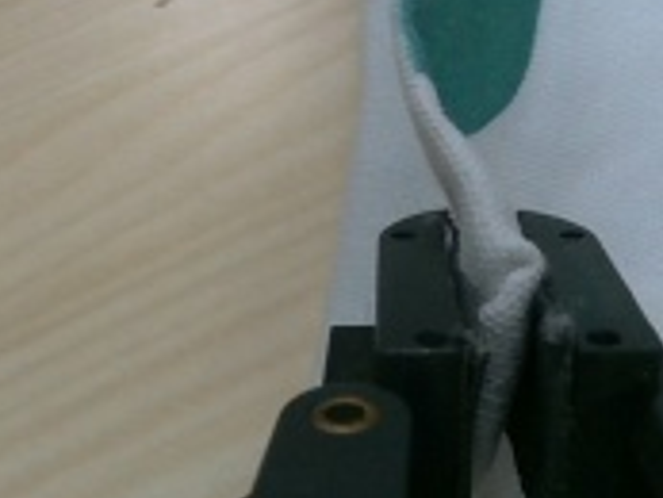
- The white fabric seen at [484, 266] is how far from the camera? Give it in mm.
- 100 millimetres
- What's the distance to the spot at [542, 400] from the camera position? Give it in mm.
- 85 millimetres
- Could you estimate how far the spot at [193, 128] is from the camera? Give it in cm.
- 18.3 centimetres
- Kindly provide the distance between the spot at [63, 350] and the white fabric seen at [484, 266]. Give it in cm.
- 9.3 centimetres
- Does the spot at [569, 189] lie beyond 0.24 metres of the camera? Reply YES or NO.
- NO
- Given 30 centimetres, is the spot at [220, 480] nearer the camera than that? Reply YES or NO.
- YES
